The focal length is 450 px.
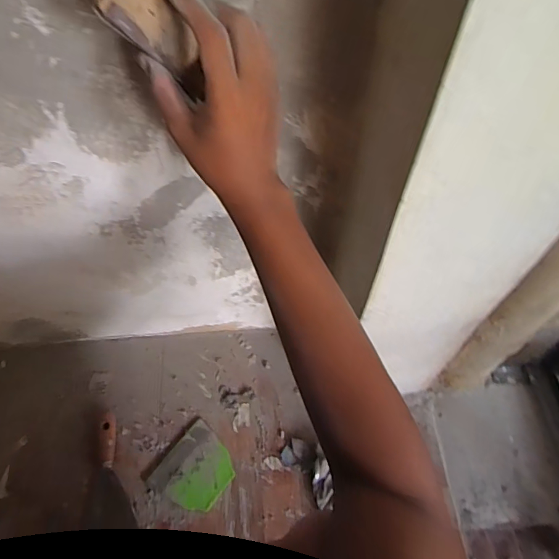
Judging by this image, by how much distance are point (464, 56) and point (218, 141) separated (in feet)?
0.537

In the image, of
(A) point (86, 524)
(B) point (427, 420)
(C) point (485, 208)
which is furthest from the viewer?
(B) point (427, 420)

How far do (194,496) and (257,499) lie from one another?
101 mm

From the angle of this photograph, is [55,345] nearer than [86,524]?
No

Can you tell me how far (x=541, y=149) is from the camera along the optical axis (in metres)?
0.314

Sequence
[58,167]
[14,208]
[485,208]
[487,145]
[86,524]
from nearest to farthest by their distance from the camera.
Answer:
[487,145]
[485,208]
[58,167]
[14,208]
[86,524]

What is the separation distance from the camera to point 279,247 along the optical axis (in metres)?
0.346

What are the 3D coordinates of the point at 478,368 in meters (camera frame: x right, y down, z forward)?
(0.336, 0.150, 0.753)

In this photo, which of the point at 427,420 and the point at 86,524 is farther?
the point at 427,420

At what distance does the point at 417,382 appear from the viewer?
0.754 meters

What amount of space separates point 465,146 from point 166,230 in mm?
390

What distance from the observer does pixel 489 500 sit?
73.9 centimetres

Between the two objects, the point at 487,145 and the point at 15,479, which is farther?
the point at 15,479

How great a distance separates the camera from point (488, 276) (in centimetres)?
47.8

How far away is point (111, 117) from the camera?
430mm

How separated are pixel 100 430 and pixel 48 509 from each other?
133mm

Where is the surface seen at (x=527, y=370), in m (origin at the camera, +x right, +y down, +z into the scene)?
(0.472, 0.173, 0.847)

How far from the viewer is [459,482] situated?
2.463 ft

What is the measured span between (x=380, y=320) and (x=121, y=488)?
0.502 metres

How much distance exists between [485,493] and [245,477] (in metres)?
0.401

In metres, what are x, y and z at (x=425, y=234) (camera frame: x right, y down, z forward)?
(0.128, -0.040, 0.391)

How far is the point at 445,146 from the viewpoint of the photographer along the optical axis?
11.95 inches

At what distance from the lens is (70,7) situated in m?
0.344
